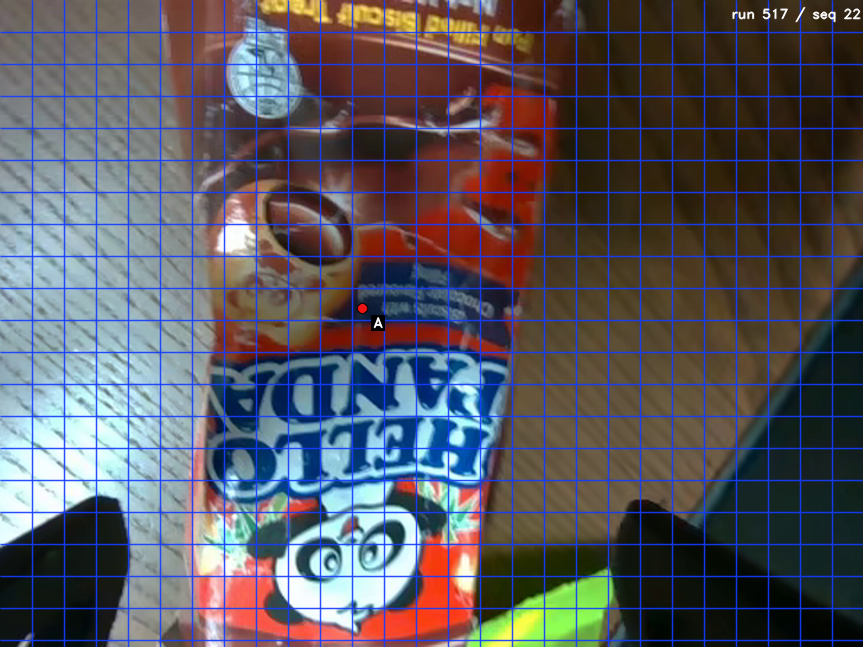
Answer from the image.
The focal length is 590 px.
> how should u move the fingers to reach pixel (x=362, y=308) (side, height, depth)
You'd move 0cm to the right, 3cm up and 2cm forward.
